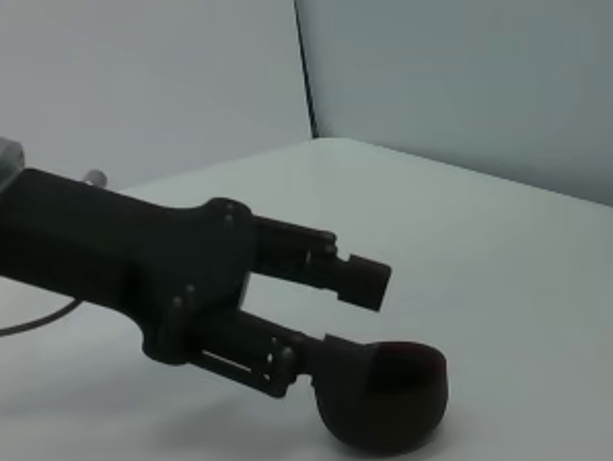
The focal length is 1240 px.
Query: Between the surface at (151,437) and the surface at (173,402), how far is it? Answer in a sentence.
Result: In the real scene, the surface at (173,402) and the surface at (151,437) are separated by 3.2 cm, point to point.
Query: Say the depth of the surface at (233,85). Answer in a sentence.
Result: The depth at the surface at (233,85) is 93.7 cm.
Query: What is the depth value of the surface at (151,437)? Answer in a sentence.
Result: The picture puts the surface at (151,437) at a depth of 51.1 cm.
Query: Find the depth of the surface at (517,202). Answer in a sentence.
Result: Looking through the camera, the surface at (517,202) is about 74.2 cm away.
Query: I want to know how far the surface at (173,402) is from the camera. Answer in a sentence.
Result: In this image, the depth of the surface at (173,402) is roughly 54.1 cm.
